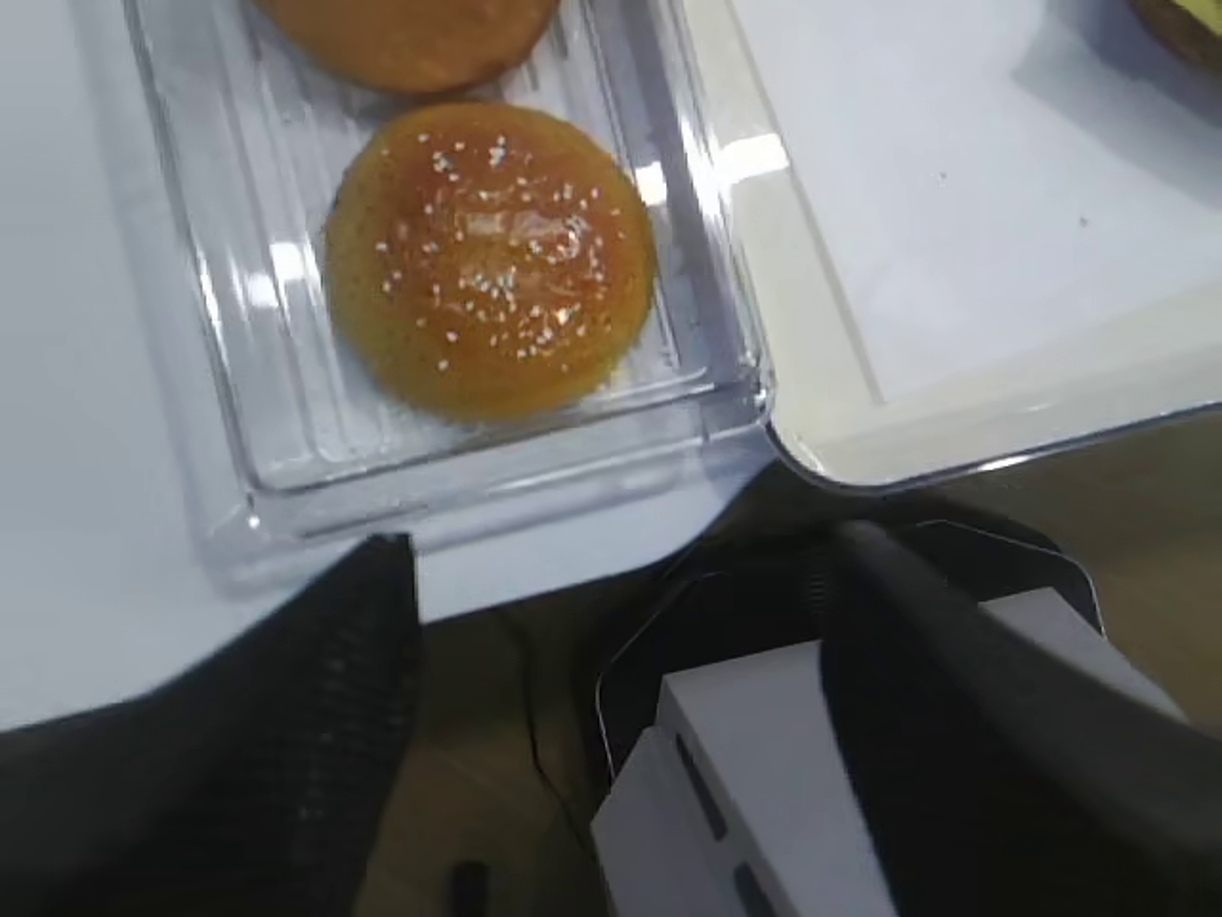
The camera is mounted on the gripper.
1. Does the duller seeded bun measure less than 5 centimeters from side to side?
No
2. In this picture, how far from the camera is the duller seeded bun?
22.0 centimeters
